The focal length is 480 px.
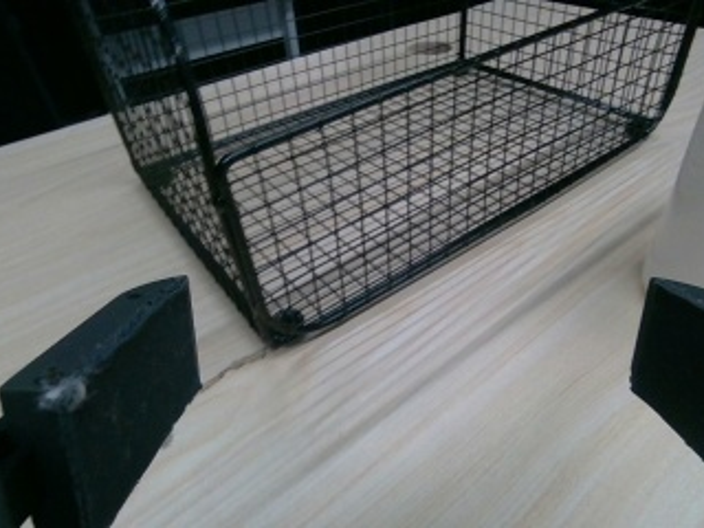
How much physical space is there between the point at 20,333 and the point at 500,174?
28.3cm

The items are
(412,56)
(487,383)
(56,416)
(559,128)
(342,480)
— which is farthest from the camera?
(412,56)

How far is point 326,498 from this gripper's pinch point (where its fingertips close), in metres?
0.092

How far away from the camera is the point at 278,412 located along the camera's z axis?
0.192 m

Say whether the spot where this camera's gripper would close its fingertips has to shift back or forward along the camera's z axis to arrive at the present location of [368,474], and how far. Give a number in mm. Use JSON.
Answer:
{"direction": "forward", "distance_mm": 56}

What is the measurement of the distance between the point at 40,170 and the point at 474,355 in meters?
0.352

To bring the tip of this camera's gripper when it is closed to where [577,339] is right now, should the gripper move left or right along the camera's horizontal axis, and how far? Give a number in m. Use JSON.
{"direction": "right", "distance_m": 0.085}

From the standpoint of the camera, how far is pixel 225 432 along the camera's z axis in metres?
0.187

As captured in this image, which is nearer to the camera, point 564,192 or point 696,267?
point 696,267

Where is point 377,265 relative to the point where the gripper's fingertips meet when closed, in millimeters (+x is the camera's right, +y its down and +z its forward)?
(-1, -7, 138)

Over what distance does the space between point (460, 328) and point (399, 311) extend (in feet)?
0.100

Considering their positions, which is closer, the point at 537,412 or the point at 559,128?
the point at 537,412

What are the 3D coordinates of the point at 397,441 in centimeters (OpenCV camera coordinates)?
(1.7, 6.6, 17.8)

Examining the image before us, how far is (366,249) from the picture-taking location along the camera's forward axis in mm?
261

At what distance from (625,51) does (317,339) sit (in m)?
0.474

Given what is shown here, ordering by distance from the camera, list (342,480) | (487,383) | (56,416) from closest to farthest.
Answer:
(56,416)
(342,480)
(487,383)

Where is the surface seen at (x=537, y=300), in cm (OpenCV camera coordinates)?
(8.9, 1.7, 22.5)

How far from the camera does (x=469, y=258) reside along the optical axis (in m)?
0.252

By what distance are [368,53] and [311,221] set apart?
314 mm

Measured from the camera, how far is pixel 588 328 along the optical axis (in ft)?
0.688

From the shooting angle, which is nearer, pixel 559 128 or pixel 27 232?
pixel 27 232

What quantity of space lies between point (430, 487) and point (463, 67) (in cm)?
16.1

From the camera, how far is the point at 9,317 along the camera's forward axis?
24.7 cm

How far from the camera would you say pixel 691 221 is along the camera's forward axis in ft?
0.593

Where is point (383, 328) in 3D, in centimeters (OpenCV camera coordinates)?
(1.5, 3.0, 22.0)

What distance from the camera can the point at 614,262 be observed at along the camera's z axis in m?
0.240

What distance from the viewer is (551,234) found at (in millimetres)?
263
